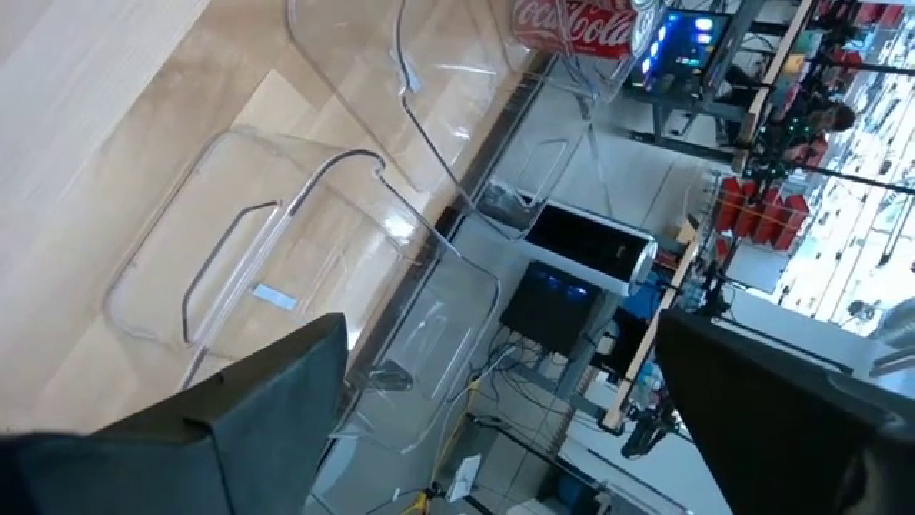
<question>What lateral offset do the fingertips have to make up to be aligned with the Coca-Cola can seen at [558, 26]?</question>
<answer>85 millimetres right</answer>
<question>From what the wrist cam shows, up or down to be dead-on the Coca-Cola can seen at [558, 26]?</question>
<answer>up</answer>
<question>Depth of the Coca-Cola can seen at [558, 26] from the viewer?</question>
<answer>419 millimetres</answer>
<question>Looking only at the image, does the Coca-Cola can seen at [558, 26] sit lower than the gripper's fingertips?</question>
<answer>no</answer>
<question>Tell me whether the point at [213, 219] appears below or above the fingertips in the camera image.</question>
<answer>above</answer>
